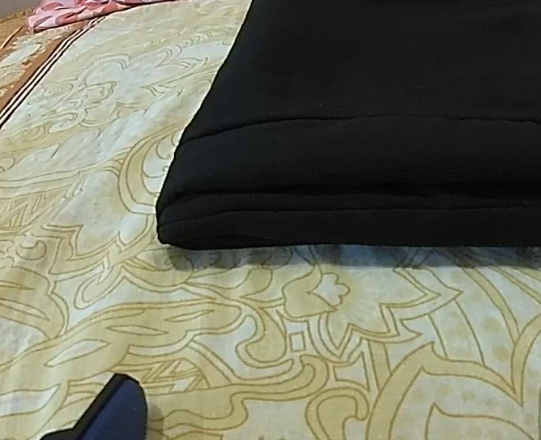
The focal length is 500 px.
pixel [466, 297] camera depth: 13.6 cm
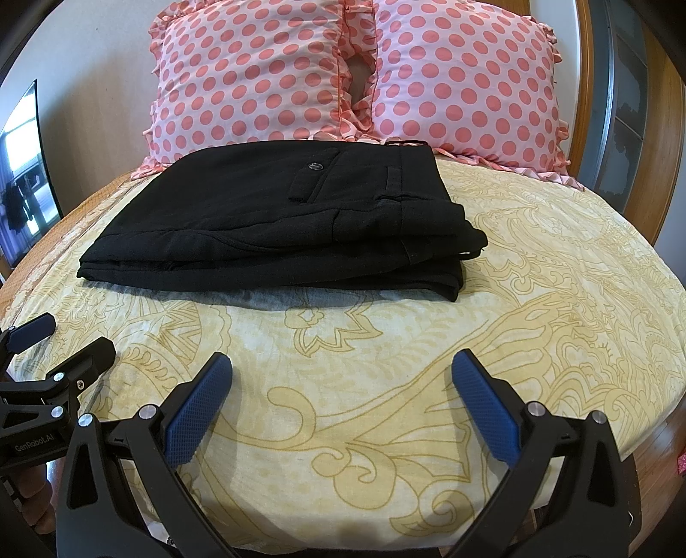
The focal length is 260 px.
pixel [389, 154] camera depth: 23.8 cm
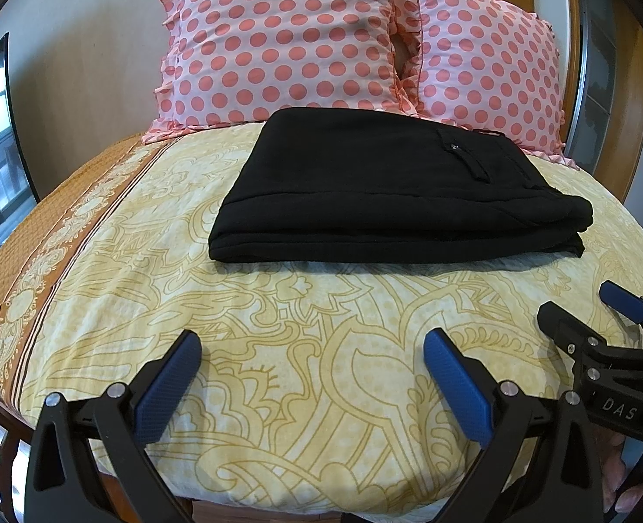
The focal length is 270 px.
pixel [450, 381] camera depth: 8.4 cm
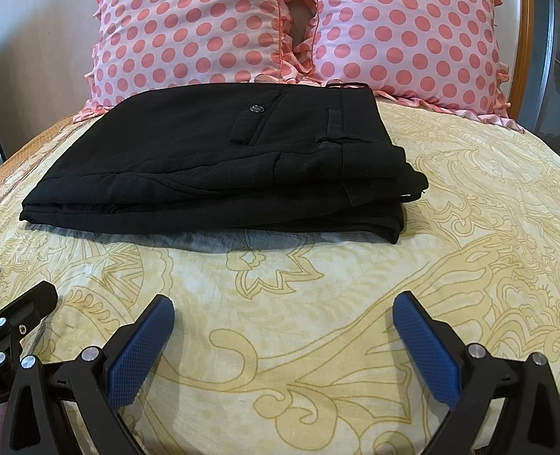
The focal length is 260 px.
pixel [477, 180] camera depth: 18.6 cm
